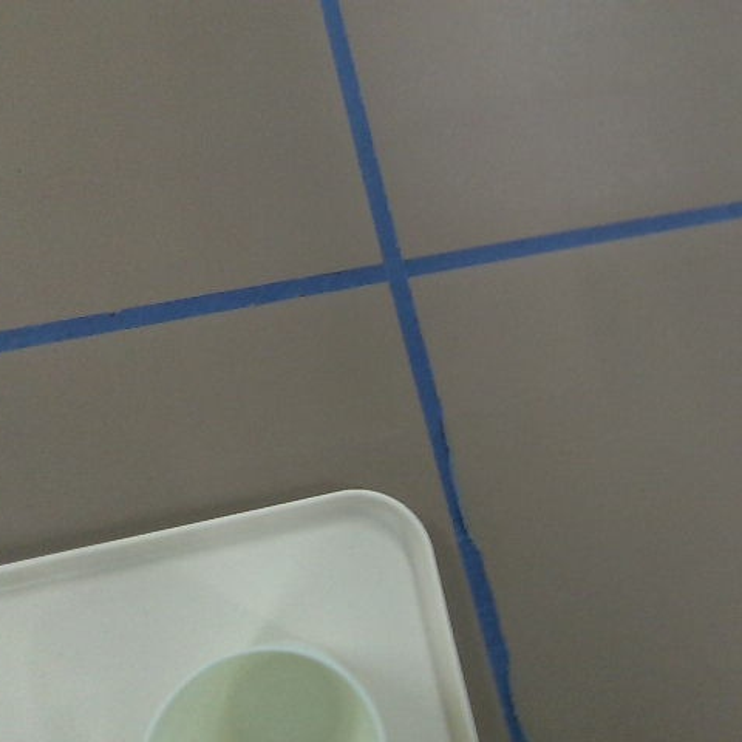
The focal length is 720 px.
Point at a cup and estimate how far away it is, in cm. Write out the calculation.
Position in the image: (263, 694)
Edges: (173, 694), (367, 694)
Span in pixels = 367 − 173 = 194 px
Real span ≈ 8.1 cm
Distance = focal length × real span ÷ span in pixels = 720 × 8.1 ÷ 194 = 30.1 cm
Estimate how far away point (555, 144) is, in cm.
39.4
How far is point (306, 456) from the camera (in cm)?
33.5
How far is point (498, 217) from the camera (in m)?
0.379
